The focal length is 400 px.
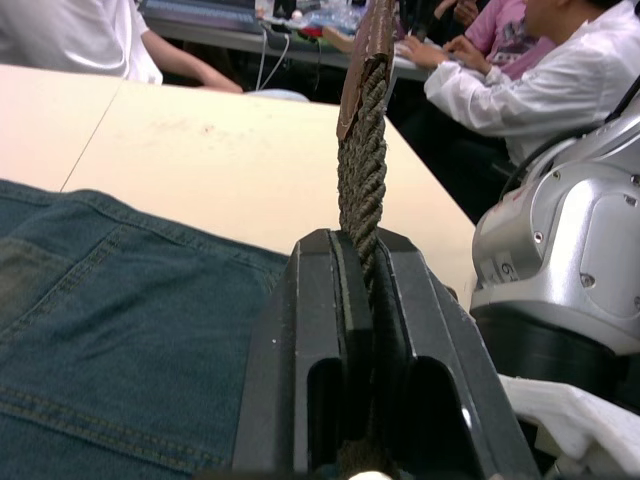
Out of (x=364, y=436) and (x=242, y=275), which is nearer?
(x=364, y=436)

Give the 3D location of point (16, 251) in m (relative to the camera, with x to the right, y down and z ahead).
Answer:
(-0.200, 0.010, 0.264)

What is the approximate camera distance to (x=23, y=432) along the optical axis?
0.596 ft

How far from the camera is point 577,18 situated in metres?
0.91

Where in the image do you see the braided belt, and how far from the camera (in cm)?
[362, 159], 8.3 cm

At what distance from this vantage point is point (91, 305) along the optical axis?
0.25 m

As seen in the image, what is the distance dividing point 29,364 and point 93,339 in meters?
0.03

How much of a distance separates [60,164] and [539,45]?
1.14m

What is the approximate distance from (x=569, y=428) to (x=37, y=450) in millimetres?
210

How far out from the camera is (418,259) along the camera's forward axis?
75 millimetres

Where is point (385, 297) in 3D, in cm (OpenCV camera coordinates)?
(1.1, 1.0, 6.6)

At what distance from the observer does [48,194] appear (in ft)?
1.06

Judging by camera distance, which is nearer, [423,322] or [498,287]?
[423,322]

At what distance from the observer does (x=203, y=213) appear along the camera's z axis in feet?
1.18

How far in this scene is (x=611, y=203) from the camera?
0.15m

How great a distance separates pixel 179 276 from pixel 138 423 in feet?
0.35

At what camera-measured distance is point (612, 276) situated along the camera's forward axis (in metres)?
0.14

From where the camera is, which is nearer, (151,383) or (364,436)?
(364,436)
